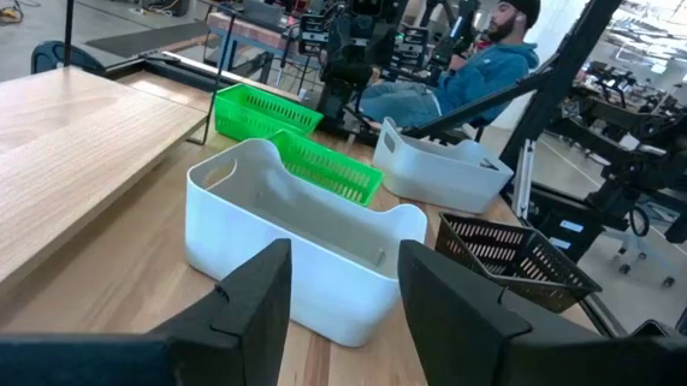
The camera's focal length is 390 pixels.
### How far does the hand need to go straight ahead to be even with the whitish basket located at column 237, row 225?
172 millimeters

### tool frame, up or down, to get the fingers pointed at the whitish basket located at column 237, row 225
Down

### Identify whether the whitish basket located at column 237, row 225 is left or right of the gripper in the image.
Left

